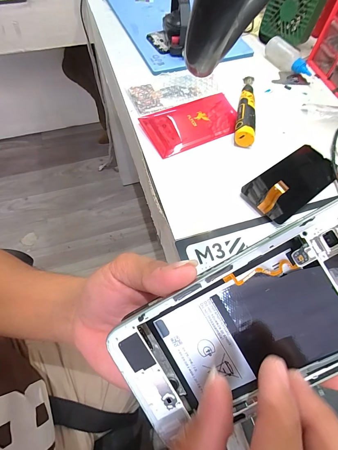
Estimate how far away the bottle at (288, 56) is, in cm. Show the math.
Edge pixels: (268, 41), (310, 75)
True size across the line of sight ≈ 10.6 cm
Size in the image = √((310 - 268)² + (75 - 41)²) = 54 px
Focal length ≈ 250 px
Depth = focal length · true size / size in the image = 250 · 10.6 / 54 = 49.1 cm
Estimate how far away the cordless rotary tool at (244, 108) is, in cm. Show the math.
Edge pixels: (249, 76), (243, 148)
True size across the line of sight ≈ 11.9 cm
Size in the image = √((249 - 243)² + (148 - 76)²) = 72 px
Depth = focal length · true size / size in the image = 250 · 11.9 / 72 = 41.3 cm
